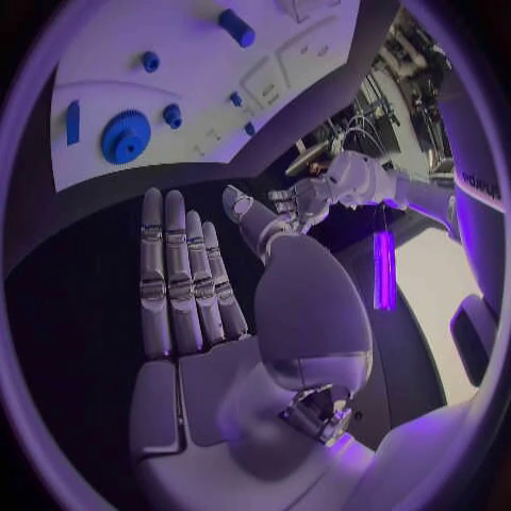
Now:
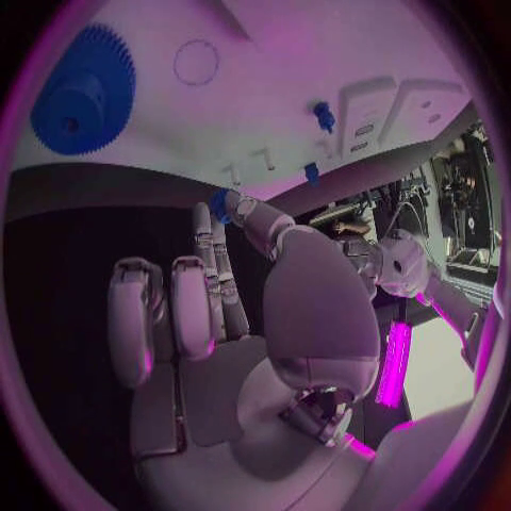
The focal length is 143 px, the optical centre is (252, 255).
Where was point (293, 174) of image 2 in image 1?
[237, 135]
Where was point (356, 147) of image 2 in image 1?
[271, 100]
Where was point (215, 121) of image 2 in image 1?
[181, 129]
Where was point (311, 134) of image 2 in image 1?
[234, 109]
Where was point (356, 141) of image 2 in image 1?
[267, 98]
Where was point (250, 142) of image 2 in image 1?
[202, 130]
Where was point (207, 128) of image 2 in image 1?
[178, 134]
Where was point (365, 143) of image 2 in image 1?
[276, 95]
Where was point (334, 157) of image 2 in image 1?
[258, 112]
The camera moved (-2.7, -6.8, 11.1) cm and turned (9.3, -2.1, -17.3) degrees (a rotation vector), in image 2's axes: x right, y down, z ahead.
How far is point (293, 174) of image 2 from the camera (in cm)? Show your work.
In image 1: (237, 135)
Lens distortion: too large to triangulate
Depth by eye ~ 21.0 cm
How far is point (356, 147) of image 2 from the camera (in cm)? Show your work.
In image 1: (271, 100)
Lens distortion: too large to triangulate
Depth by eye ~ 14.3 cm
